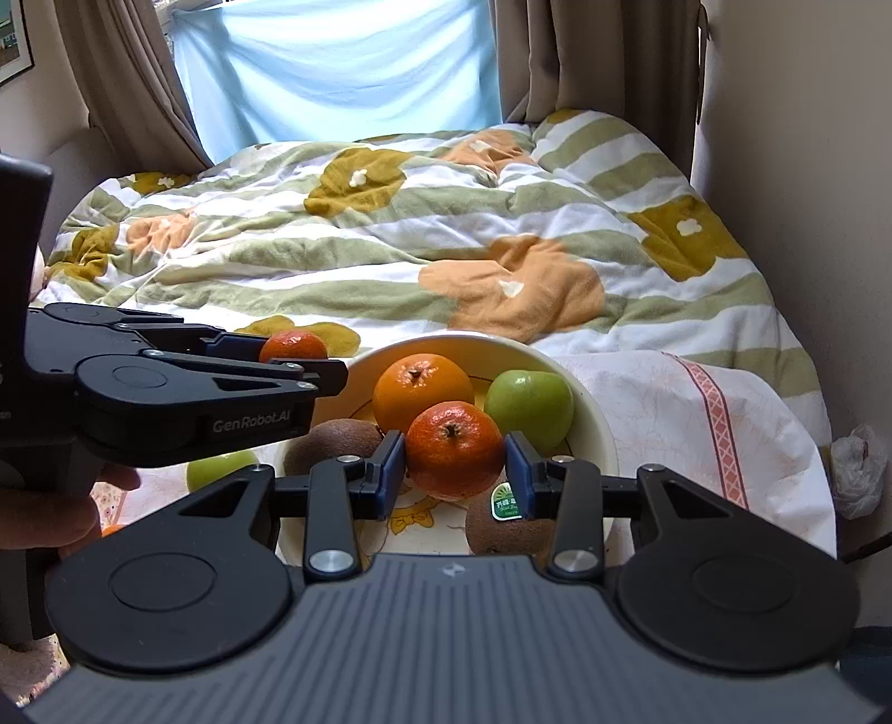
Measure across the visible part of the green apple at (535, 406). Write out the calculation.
Actual size ≈ 5.2 cm
Endpoints: (491, 383), (570, 425)
Size in pixels = √((570 − 491)² + (425 − 383)²) = 89 px
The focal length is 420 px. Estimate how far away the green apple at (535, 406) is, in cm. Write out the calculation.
Distance from the camera = focal length × actual size ÷ size in pixels = 420 × 5.2 ÷ 89 = 24.5 cm
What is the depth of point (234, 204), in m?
0.93
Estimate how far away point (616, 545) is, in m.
0.20
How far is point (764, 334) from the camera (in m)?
0.46
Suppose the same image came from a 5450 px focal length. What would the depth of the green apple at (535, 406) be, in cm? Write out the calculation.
Distance from the camera = focal length × actual size ÷ size in pixels = 5450 × 5.2 ÷ 89 = 318.4 cm
